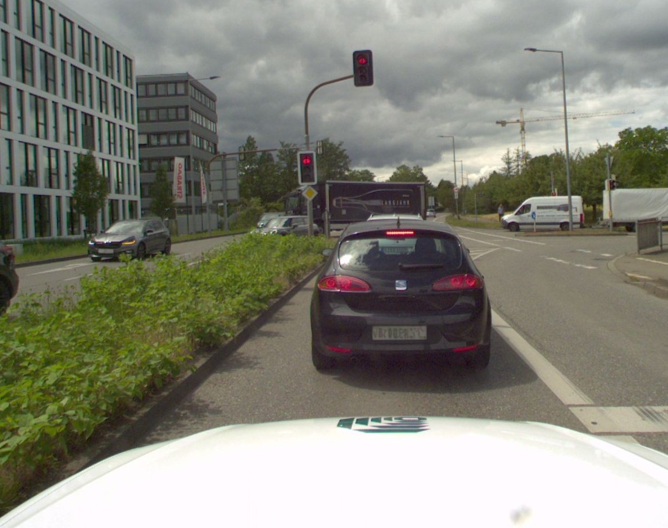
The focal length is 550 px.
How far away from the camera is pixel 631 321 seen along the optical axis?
724cm

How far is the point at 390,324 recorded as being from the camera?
15.9 ft

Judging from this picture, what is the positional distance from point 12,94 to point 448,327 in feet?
134

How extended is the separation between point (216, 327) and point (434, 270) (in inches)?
91.2

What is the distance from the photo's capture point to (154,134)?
74.0 m

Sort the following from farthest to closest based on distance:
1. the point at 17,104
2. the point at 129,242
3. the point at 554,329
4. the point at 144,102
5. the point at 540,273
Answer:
the point at 144,102 → the point at 17,104 → the point at 129,242 → the point at 540,273 → the point at 554,329

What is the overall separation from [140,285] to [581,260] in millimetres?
12899

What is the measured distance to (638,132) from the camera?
59698 mm

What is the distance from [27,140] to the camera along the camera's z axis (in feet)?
127

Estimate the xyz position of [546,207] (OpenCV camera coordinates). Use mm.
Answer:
(15346, -4020, 38130)

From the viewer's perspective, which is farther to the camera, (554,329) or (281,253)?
(281,253)

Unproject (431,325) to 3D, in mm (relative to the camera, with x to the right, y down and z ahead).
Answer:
(872, 519, 4816)

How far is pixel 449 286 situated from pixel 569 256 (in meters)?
13.6

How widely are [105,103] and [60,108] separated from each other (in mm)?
7741

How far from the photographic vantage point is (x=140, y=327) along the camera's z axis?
6.05 metres

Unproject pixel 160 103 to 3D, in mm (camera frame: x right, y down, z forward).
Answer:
(-22848, -21338, 73432)

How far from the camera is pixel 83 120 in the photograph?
152 ft

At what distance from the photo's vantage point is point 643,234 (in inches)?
639

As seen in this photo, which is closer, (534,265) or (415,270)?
(415,270)

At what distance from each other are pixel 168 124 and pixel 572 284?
70836 millimetres

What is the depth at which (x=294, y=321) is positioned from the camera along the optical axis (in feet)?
26.0

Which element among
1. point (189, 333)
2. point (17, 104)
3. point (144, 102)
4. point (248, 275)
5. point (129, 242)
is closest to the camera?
point (189, 333)

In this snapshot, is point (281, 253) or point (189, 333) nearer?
point (189, 333)
